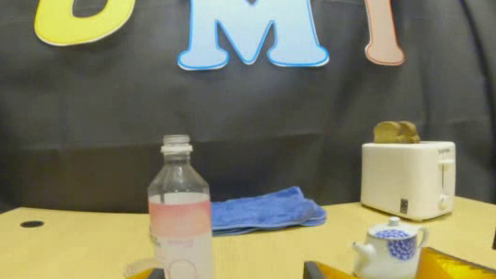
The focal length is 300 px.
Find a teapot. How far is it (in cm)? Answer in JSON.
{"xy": [387, 252], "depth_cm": 28.5}
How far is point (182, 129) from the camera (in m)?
0.724
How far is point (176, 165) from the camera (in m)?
0.306
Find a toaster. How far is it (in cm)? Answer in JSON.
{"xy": [408, 169], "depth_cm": 52.4}
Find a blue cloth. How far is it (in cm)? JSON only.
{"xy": [277, 210], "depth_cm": 62.4}
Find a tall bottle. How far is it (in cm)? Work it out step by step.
Location: (181, 210)
Opposite edges: (150, 224), (211, 220)
Apparent span = sqrt((211 - 150)^2 + (224 - 220)^2) = 61 px
Real span: about 6.2 cm
Distance = focal length * real span / apparent span = 300 * 6.2 / 61 = 30.5 cm
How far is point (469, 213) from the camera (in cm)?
48.2
